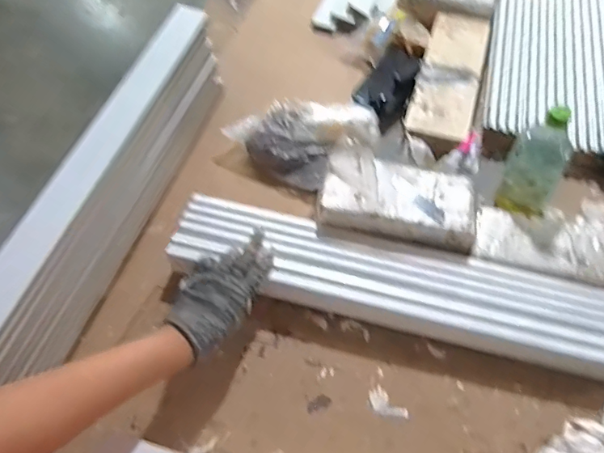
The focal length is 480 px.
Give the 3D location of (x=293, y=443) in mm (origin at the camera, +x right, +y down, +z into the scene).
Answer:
(-10, 271, 592)

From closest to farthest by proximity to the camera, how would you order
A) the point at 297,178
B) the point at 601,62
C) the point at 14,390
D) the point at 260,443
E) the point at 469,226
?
the point at 14,390, the point at 260,443, the point at 469,226, the point at 297,178, the point at 601,62

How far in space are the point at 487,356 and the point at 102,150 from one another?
22.53 inches

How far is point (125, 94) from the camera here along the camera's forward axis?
0.67 m

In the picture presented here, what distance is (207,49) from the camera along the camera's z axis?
32.17 inches

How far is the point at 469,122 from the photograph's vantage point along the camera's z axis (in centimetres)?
82.0

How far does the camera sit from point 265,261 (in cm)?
67.0

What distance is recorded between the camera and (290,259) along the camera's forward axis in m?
0.68

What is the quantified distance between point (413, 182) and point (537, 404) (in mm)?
346

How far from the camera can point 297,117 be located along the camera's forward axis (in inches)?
32.60

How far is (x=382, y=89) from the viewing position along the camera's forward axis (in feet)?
2.97

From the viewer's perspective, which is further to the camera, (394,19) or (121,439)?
(394,19)

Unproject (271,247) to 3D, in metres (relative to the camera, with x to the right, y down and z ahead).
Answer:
(-0.042, 0.030, 0.674)

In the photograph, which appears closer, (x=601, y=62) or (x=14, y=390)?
(x=14, y=390)

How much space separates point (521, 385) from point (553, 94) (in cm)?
56.8

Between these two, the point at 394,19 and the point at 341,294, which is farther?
the point at 394,19

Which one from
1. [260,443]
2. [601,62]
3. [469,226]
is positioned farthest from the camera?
[601,62]

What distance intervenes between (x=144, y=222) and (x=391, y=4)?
29.06 inches

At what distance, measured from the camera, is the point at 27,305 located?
0.54 meters

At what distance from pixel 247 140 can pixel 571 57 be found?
2.238 feet

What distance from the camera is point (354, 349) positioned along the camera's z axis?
25.85 inches

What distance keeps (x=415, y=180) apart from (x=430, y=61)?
0.33 m

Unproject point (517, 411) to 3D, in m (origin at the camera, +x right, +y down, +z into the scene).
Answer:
(0.278, 0.238, 0.591)
